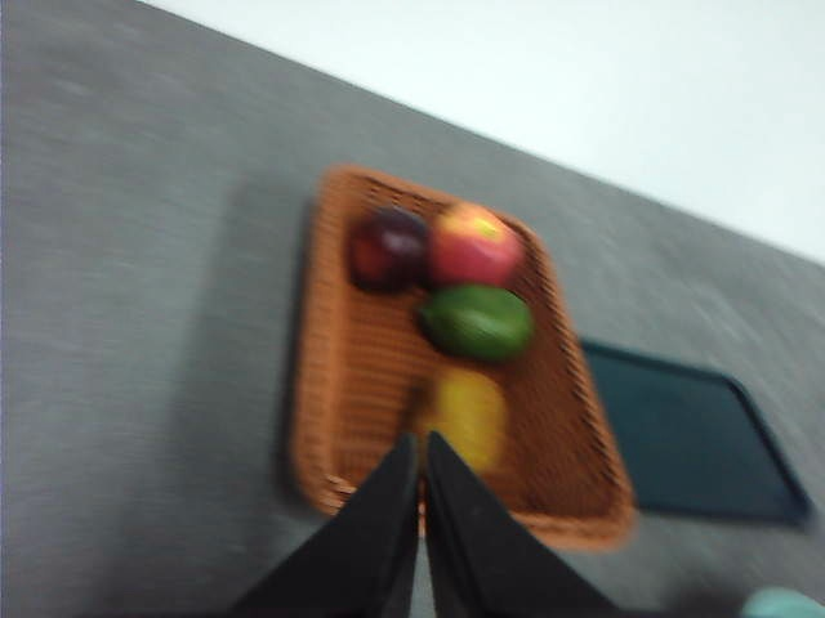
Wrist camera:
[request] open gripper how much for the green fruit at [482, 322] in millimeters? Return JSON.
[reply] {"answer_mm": 51}
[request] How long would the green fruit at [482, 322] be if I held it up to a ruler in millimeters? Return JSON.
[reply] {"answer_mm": 82}
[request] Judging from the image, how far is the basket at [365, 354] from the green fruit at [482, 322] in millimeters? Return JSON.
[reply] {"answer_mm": 82}
